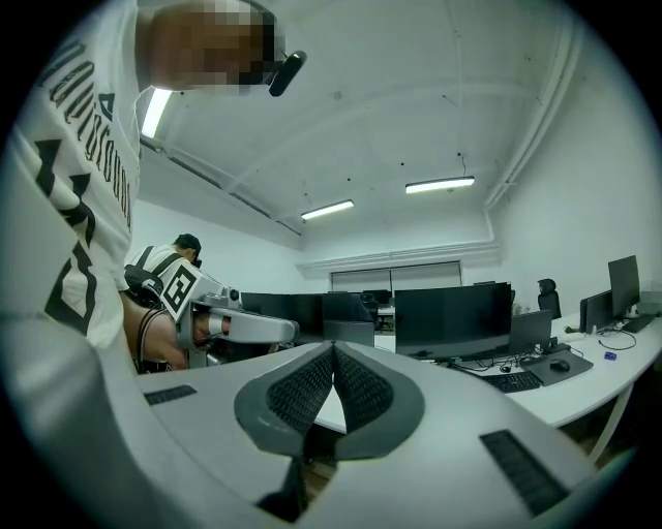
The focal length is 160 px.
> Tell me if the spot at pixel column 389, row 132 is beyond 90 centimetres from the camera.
yes
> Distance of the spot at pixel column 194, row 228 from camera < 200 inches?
yes
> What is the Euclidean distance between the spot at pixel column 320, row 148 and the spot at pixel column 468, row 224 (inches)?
~142.6 inches
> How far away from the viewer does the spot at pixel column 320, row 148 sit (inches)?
~90.4 inches
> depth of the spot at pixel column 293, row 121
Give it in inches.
~70.3 inches
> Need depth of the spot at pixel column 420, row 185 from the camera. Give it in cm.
~224.1 centimetres
